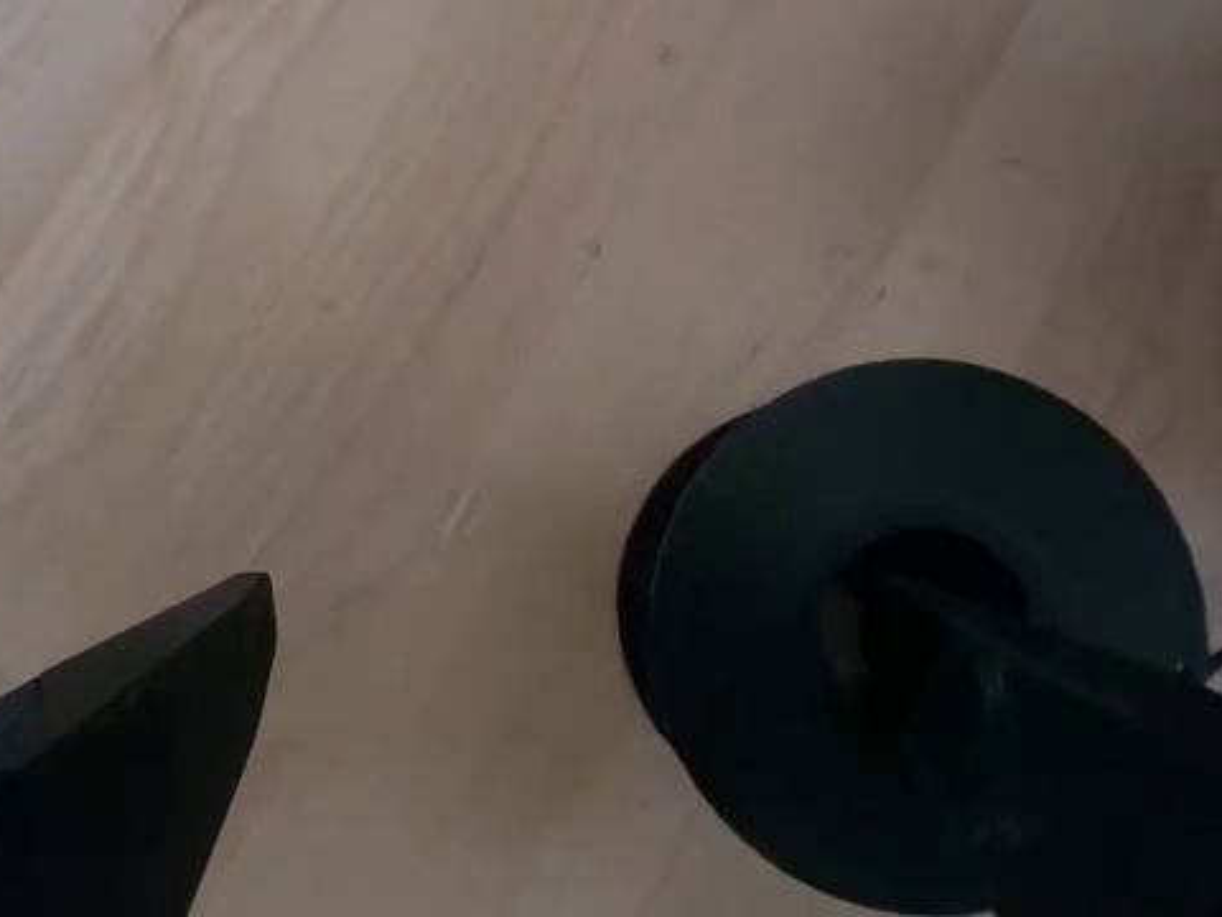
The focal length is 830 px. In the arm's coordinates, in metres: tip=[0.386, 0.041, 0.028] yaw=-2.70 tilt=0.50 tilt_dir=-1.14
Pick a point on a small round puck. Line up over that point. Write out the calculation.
Small round puck: pixel (772, 574)
Going straight down, the gripper lands at: (558, 606)
Error right in the image ≈ 0.024 m
Error up in the image ≈ 0.005 m
Image right, in the arm's axes = (cos(yaw), sin(yaw)) = (cos(-2.70), sin(-2.70)) = (-0.904, -0.427)
Image up, in the arm's axes = (-sin(yaw), cos(yaw)) = (0.427, -0.904)
Move = error right · image right + error up · image up = 0.024 · (-0.904, -0.427) + 0.005 · (0.427, -0.904) = (-0.020, -0.015) m
Target = tip + move = (0.386, 0.041) + (-0.020, -0.015) = (0.366, 0.026) m
Distance to move = √((-0.020)² + (-0.015)²) = 0.025 m
Lined up to begin with (within 0.02 m)? 0.025 ≥ 0.02, so no
